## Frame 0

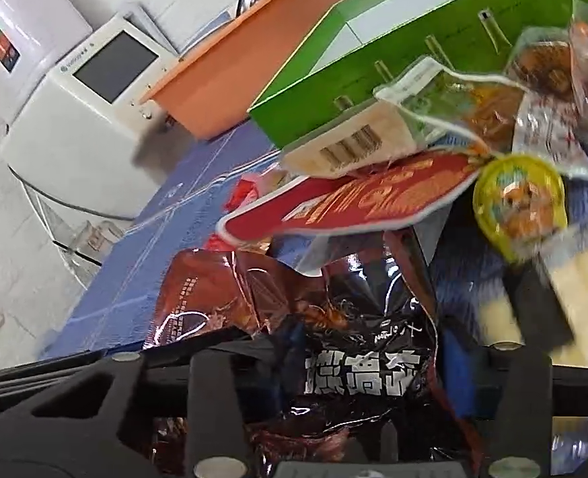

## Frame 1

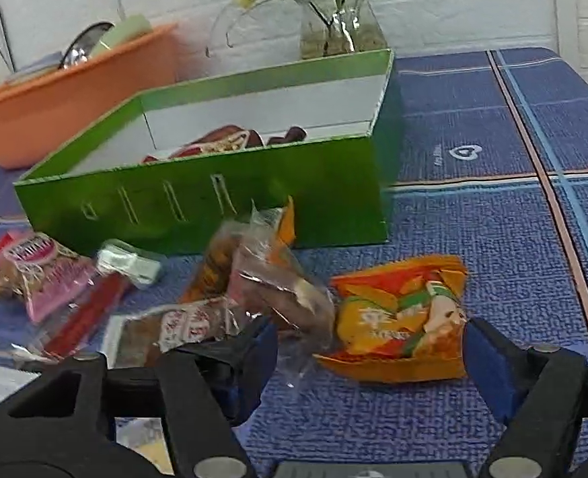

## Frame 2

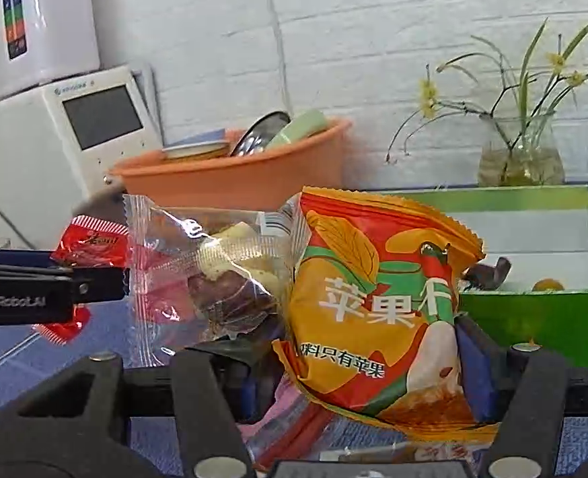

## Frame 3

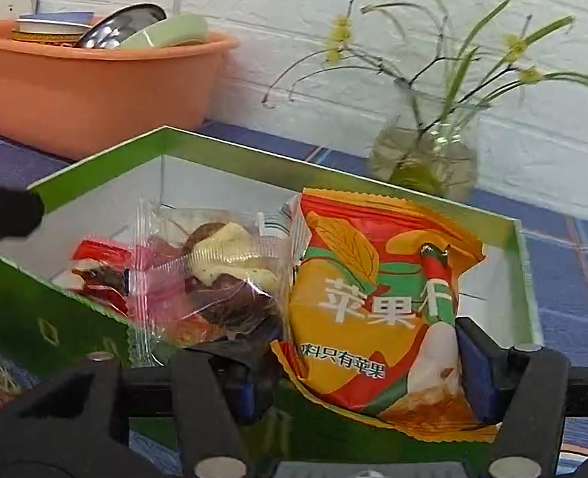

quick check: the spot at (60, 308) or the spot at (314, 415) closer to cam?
The spot at (314, 415).
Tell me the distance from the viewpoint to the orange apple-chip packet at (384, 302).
139 mm.
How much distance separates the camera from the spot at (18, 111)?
456 mm.
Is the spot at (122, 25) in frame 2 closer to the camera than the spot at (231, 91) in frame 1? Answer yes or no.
No.
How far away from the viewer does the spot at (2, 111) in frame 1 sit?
575 mm.
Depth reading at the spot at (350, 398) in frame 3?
124 mm.
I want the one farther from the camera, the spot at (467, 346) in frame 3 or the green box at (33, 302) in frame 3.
The green box at (33, 302) in frame 3.
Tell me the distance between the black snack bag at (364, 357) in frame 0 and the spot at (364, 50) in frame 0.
210 mm.
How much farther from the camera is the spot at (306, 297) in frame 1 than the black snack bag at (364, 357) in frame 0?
67 mm.
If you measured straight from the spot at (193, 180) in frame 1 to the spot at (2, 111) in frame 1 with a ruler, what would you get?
450 mm.
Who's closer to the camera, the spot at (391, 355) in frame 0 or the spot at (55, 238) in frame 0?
The spot at (391, 355) in frame 0.
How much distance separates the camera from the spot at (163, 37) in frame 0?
929 mm.
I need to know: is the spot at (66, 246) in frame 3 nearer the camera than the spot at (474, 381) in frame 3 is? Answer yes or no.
No.
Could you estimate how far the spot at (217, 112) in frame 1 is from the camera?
502 mm.
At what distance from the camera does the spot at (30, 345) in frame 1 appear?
291 mm.
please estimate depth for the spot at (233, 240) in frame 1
254 mm.
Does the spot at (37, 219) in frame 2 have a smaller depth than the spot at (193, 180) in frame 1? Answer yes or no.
No.
